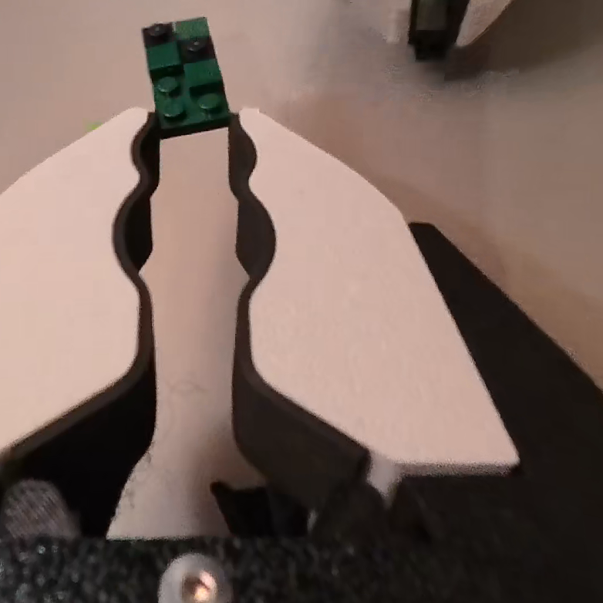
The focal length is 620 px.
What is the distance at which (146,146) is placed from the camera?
112 millimetres

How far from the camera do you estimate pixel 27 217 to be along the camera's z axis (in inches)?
3.48

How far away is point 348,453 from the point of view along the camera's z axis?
72mm

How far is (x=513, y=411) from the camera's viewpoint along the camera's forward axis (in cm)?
7.8

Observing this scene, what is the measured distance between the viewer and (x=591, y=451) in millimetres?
76

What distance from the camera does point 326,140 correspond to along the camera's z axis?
17.5 cm

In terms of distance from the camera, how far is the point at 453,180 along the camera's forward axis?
16.8 cm

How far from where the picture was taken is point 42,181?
0.312ft
